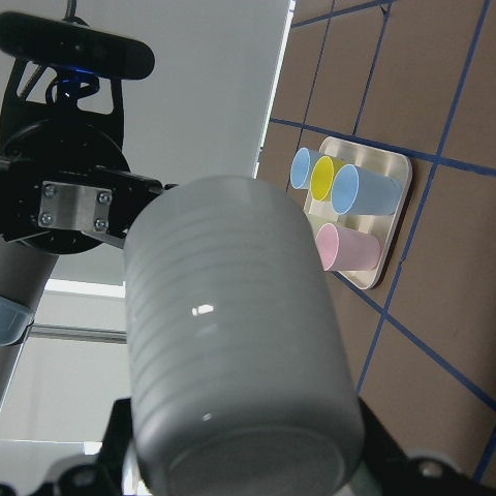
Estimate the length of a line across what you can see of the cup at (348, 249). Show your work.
Physical size ~ 6.4 cm
Edges: (348, 228), (348, 270)
Size in the image = 270 - 228 = 42 px
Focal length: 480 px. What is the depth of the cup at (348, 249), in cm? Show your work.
Distance from the camera = focal length * physical size / size in the image = 480 * 6.4 / 42 = 73.1 cm
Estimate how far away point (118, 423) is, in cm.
13.7
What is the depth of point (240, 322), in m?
0.116
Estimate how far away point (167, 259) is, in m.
0.135
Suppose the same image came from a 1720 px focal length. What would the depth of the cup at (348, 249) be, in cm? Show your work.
Distance from the camera = focal length * physical size / size in the image = 1720 * 6.4 / 42 = 262.1 cm
